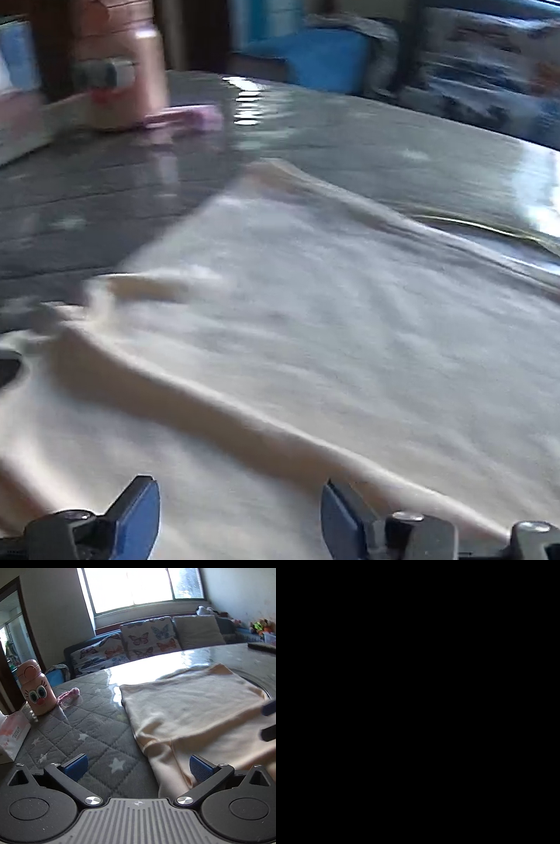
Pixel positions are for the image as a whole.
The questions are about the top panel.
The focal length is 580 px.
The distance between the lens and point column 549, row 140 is 141.6 centimeters.
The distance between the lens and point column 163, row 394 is 23.0 centimeters.
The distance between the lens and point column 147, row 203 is 41.5 centimeters.
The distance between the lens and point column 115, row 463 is 20.8 centimeters.
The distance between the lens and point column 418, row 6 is 177.4 centimeters.
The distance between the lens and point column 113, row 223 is 38.9 centimeters.
